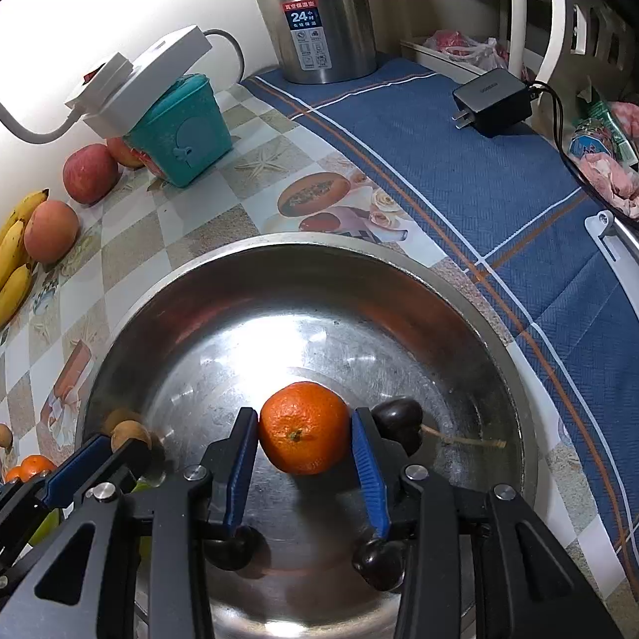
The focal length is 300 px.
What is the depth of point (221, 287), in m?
0.163
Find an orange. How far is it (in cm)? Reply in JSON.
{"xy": [303, 423], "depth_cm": 11.0}
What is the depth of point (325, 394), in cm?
11.8
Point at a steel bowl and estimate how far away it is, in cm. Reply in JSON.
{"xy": [257, 316], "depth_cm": 17.0}
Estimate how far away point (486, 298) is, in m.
0.146
